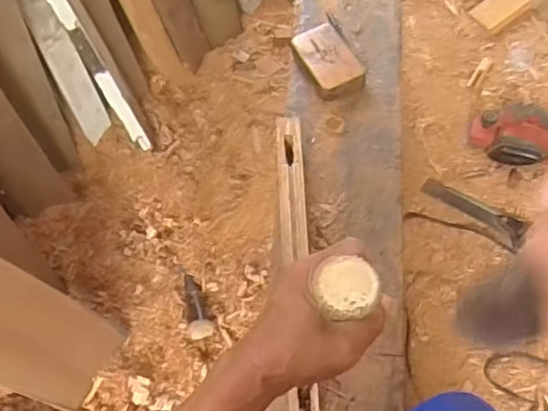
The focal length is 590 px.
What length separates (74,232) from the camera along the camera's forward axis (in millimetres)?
1196

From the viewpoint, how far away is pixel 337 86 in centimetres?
89.6

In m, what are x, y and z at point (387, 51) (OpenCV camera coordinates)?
(0.183, -0.249, 0.952)

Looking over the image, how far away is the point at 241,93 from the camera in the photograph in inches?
58.98

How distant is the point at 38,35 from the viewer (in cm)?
116.2

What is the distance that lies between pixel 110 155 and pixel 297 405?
0.86 meters

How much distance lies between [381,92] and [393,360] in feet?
1.36

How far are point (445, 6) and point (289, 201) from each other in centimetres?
123.5

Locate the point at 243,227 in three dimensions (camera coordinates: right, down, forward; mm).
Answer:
(-63, 45, 1234)

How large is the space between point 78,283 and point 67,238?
0.307ft

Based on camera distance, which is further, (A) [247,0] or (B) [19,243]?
(A) [247,0]

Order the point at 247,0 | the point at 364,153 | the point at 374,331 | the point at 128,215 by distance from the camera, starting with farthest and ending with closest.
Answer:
the point at 247,0 > the point at 128,215 > the point at 364,153 > the point at 374,331

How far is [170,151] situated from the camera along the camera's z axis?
4.524 feet

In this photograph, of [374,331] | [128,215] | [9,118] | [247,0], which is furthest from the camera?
[247,0]

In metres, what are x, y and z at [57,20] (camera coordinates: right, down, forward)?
(-0.425, -0.362, 1.173)

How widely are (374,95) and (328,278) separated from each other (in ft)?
1.84

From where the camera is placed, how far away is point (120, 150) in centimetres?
135.1

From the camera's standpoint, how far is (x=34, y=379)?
936 millimetres

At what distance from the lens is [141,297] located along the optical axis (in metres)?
1.16

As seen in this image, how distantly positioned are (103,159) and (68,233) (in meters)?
0.22

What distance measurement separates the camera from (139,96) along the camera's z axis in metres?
1.41

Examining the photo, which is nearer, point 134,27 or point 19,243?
point 19,243

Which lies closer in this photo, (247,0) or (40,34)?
(40,34)
